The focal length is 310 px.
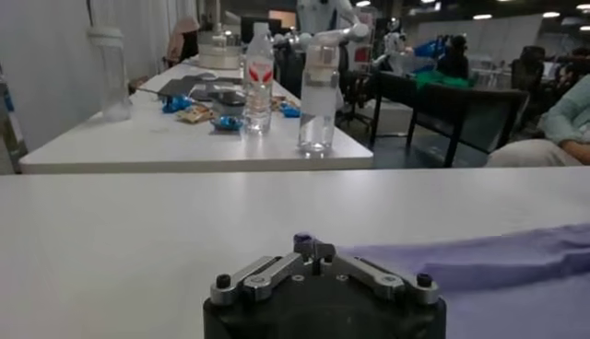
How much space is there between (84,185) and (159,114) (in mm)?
411

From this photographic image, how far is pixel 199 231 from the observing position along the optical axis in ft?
1.08

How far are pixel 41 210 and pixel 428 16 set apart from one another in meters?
7.95

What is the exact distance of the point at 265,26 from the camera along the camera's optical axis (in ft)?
2.12

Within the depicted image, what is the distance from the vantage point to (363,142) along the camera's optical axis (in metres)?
3.41

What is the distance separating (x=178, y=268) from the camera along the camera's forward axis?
0.907 feet

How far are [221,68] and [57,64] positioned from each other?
1.02 meters

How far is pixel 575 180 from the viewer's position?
541 mm

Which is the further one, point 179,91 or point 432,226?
point 179,91

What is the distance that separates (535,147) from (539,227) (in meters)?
1.27

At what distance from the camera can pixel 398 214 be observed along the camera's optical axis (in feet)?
1.28

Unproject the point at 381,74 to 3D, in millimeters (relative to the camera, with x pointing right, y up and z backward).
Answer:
(830, 968, -2928)

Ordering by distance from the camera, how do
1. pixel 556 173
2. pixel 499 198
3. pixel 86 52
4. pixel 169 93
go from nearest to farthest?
pixel 499 198, pixel 556 173, pixel 169 93, pixel 86 52

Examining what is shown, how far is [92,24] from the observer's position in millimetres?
2359

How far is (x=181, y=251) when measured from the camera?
0.976 feet

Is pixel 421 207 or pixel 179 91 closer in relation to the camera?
pixel 421 207

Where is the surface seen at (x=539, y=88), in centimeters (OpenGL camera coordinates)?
(281.4, 98.4, -346.3)

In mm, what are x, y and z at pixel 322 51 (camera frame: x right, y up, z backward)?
(47, 214, -526)

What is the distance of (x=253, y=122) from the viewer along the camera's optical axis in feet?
2.27

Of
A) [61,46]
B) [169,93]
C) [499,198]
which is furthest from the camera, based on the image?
[61,46]

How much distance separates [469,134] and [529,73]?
6.608 feet

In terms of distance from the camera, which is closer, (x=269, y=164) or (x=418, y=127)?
(x=269, y=164)

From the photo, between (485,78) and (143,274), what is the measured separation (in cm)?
630.6
